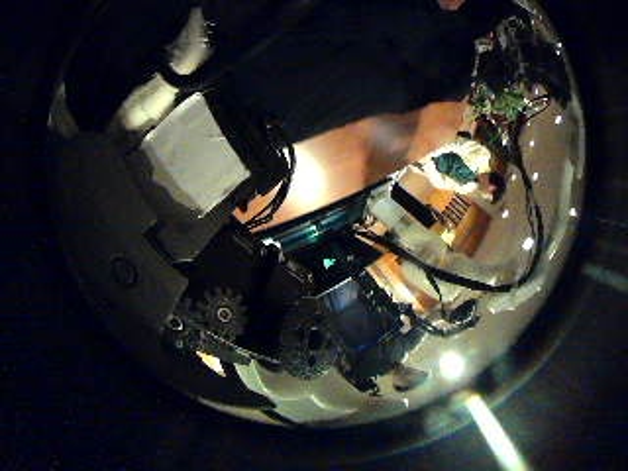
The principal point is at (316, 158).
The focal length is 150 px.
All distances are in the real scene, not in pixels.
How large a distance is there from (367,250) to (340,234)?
0.416ft

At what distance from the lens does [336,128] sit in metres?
0.208

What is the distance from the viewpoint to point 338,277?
0.409m

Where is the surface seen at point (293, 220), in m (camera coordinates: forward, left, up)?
(0.396, 0.064, -0.174)

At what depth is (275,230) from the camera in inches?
14.58

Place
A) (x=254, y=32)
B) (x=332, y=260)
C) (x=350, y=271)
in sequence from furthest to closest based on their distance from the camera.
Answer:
1. (x=332, y=260)
2. (x=350, y=271)
3. (x=254, y=32)

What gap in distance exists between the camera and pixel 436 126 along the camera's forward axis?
387 millimetres

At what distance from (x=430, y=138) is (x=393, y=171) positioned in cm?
19.5

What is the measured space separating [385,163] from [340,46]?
0.275 meters

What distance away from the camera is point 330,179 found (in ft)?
0.857

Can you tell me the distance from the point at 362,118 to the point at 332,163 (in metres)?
0.086

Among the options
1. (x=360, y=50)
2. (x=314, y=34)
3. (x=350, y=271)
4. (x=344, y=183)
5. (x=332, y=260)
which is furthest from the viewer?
(x=332, y=260)

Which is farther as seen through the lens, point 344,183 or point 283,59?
point 344,183

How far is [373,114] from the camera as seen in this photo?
0.229 metres

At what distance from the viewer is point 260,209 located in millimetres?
217

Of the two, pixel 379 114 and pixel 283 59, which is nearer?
pixel 283 59

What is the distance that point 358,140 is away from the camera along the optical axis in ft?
0.795

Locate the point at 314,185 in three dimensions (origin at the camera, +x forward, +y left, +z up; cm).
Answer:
(24.9, 0.2, -4.5)

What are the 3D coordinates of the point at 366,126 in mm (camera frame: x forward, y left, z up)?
(235, -82, 53)

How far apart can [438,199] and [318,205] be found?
5.863 metres

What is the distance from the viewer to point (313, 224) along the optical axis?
16.37 inches

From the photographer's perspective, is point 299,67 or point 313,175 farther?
point 313,175
